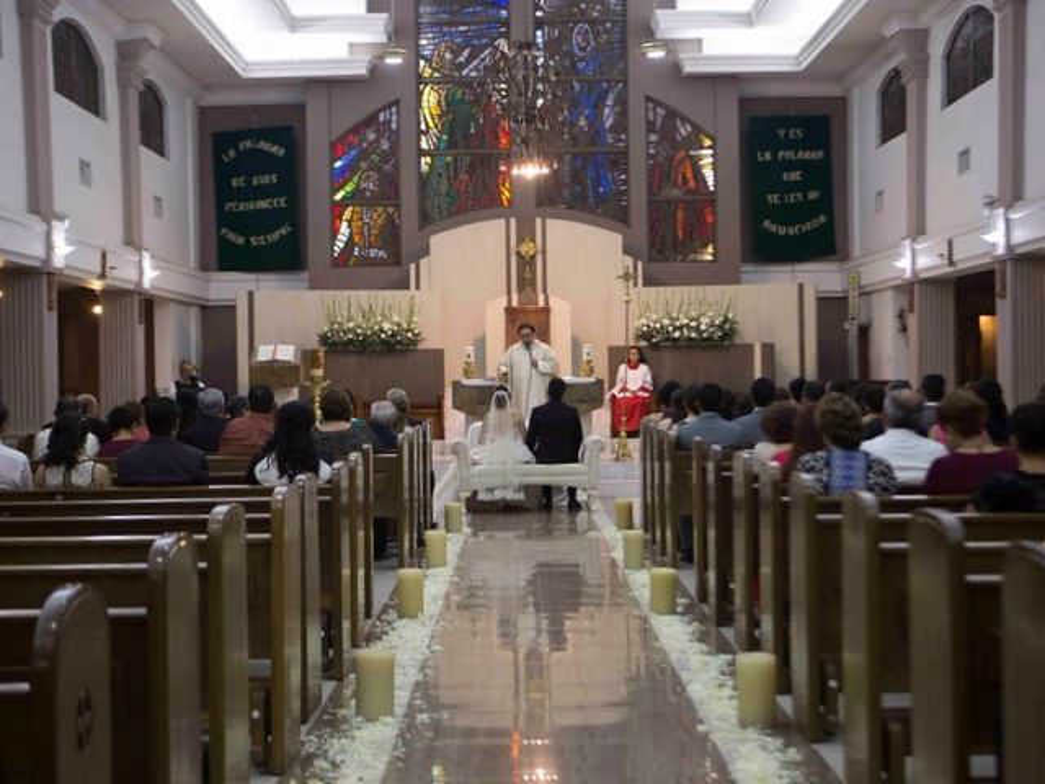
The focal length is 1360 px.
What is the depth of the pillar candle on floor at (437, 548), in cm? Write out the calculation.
Endpoints: (435, 528), (436, 567)
Actual span ≈ 24.9 cm
Apparent span = √((436 - 435)² + (567 - 528)²) = 39 px
Distance = focal length · actual span / apparent span = 1360 · 24.9 / 39 = 868.3 cm
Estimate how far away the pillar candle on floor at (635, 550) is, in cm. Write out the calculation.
Endpoints: (633, 529), (634, 570)
Actual span ≈ 24.8 cm
Apparent span = √((634 - 633)² + (570 - 529)²) = 41 px
Distance = focal length · actual span / apparent span = 1360 · 24.8 / 41 = 822.6 cm
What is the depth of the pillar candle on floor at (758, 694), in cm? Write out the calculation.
Endpoints: (755, 651), (755, 728)
Actual span ≈ 26.7 cm
Apparent span = 728 - 651 = 77 px
Distance = focal length · actual span / apparent span = 1360 · 26.7 / 77 = 471.6 cm
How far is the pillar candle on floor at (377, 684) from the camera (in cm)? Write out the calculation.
Endpoints: (374, 647), (374, 720)
Actual span ≈ 26.3 cm
Apparent span = 720 - 647 = 73 px
Distance = focal length · actual span / apparent span = 1360 · 26.3 / 73 = 490.0 cm
